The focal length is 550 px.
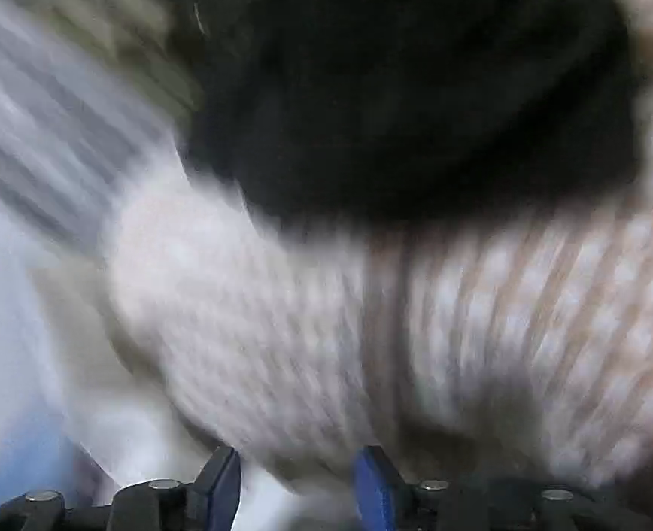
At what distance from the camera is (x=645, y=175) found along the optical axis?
118 millimetres

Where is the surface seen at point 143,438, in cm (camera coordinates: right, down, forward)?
(-7.7, 7.2, 22.1)

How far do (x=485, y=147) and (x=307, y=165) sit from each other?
0.050 meters

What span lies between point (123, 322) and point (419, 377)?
0.152 metres

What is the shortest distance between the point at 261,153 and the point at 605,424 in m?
0.124

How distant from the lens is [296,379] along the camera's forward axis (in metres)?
0.176

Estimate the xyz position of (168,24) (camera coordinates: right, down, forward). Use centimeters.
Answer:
(-73.9, -118.6, 249.1)

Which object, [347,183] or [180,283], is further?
[180,283]

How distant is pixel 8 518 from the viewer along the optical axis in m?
0.072

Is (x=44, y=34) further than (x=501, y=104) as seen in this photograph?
Yes

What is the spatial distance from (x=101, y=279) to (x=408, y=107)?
0.192 metres

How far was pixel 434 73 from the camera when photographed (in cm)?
13.9

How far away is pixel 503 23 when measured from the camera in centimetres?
13.5

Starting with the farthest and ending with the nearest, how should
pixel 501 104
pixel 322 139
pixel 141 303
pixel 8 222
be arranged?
pixel 8 222 → pixel 141 303 → pixel 322 139 → pixel 501 104

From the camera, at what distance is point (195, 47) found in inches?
105.62

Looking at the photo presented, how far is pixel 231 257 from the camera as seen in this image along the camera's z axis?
18.7 cm

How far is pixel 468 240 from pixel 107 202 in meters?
1.470

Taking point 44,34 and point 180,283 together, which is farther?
point 44,34

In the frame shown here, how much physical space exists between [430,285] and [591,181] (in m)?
0.049

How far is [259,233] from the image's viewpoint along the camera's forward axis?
0.582ft

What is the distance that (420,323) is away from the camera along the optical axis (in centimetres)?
14.7

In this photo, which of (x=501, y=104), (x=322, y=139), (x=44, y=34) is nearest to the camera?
(x=501, y=104)

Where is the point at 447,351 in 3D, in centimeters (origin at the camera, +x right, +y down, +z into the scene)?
(3.2, 2.2, 14.5)
